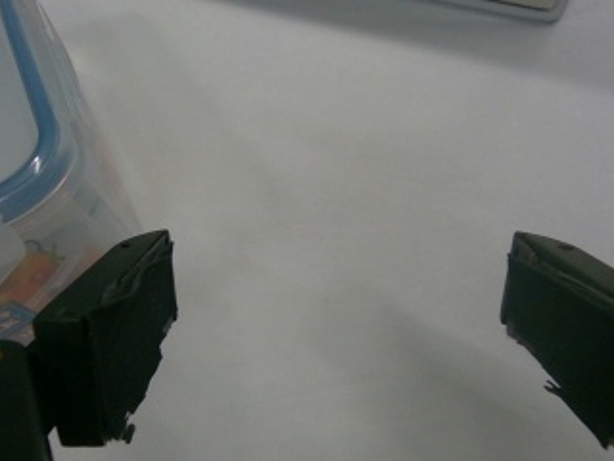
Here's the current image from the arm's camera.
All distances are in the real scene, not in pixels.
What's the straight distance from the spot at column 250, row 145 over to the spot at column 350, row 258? As the crow flies, the spot at column 250, row 145 to the spot at column 350, row 258 is 7.4 cm.
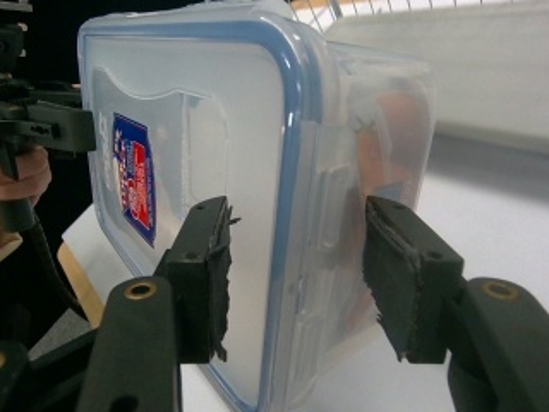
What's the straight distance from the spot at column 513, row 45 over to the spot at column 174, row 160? As the crow flies, the spot at column 513, row 45 to the spot at column 174, row 160 is 31.9 cm.
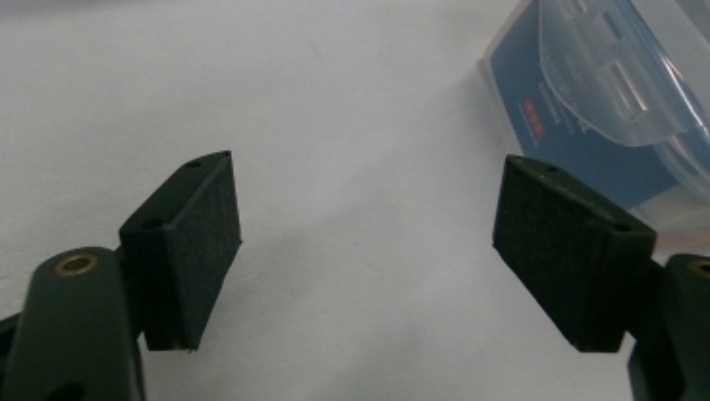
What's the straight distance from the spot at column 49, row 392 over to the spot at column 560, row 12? As the crow flies, the spot at column 49, row 392 to the spot at column 560, row 12 is 18.4 cm.
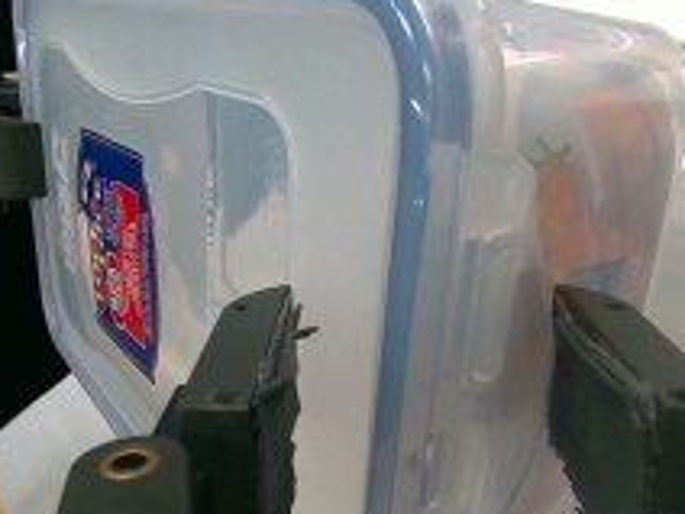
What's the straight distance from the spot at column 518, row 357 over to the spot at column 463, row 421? As the crow flies, the spot at column 518, row 357 to the spot at column 463, row 421 is 1.2 cm.
